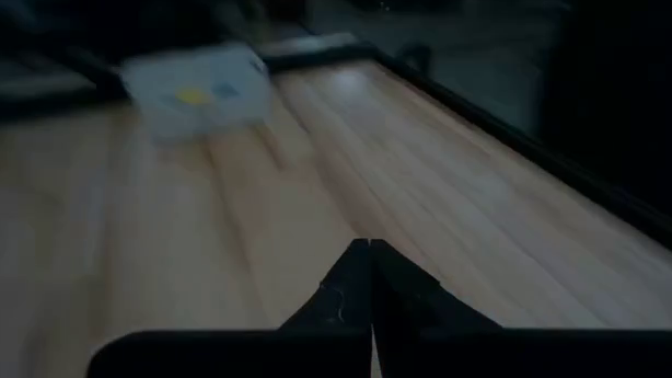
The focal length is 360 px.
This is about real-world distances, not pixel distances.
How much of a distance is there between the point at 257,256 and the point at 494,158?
336mm

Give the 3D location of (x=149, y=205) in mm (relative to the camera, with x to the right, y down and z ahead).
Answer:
(-215, 19, 404)

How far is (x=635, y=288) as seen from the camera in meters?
0.318

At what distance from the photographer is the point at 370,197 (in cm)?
41.4

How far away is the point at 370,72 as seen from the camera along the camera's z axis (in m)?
0.710

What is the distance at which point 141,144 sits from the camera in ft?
1.664

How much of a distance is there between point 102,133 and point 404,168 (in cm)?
45.3

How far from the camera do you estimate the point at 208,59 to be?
601 mm

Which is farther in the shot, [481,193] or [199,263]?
[481,193]

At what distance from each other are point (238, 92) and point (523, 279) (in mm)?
452

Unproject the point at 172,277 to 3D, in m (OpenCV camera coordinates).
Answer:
(-0.152, 0.083, 0.326)

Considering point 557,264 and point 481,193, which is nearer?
point 557,264

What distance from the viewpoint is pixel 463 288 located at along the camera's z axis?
318 mm

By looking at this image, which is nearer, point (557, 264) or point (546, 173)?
point (557, 264)

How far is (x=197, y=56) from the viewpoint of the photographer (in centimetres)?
59.1

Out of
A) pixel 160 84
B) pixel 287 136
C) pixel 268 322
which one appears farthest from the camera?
pixel 160 84

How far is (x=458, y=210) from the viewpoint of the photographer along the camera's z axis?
39.8cm

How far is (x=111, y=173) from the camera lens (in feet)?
1.487

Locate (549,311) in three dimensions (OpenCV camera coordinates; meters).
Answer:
(0.182, 0.105, 0.300)

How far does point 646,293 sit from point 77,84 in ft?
2.767

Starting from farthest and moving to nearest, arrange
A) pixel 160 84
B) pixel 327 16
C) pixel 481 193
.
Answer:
pixel 327 16
pixel 160 84
pixel 481 193

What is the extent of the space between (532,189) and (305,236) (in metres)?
0.279

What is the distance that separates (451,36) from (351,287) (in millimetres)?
4199
